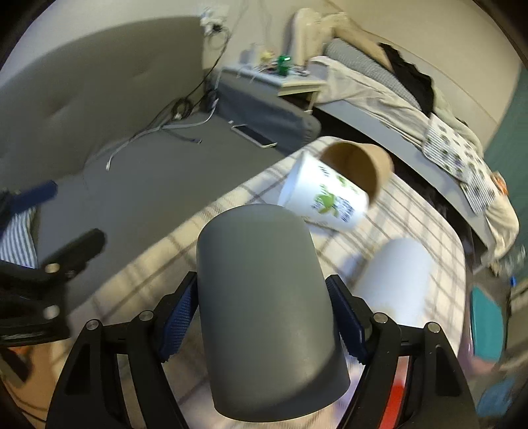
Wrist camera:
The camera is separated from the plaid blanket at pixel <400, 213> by 0.28m.
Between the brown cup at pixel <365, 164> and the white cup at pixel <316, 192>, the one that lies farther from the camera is the brown cup.
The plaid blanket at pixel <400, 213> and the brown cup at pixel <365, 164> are 0.13m apart.
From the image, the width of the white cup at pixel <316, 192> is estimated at 0.06m.
